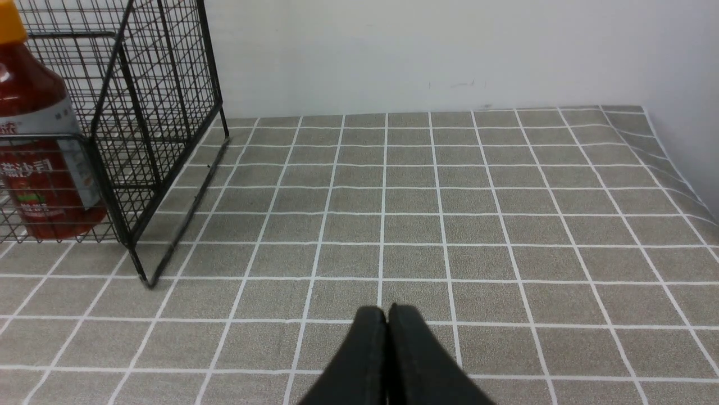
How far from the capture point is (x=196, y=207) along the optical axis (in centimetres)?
43.4

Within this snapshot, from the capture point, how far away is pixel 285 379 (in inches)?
11.40

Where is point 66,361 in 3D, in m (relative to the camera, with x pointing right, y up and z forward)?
(-0.181, -0.089, 0.304)

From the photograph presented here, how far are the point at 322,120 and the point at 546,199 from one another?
0.262m

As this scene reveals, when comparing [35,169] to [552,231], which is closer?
[35,169]

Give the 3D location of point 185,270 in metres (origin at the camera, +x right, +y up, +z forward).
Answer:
(-0.133, -0.043, 0.369)

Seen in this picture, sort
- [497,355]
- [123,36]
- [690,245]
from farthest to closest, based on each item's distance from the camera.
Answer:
1. [690,245]
2. [123,36]
3. [497,355]

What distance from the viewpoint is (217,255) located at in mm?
381

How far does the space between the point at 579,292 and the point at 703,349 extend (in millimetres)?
75

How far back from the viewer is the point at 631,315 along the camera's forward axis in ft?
1.065

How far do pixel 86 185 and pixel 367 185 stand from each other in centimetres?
21.9

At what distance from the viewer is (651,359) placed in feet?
0.974

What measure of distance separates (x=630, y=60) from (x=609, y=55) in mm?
25

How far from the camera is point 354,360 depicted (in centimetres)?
8.9

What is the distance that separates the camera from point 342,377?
0.084 metres

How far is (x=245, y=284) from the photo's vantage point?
1.165 feet

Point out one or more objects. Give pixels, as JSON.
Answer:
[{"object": "rack", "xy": [151, 112]}]

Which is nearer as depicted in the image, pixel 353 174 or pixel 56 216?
pixel 56 216
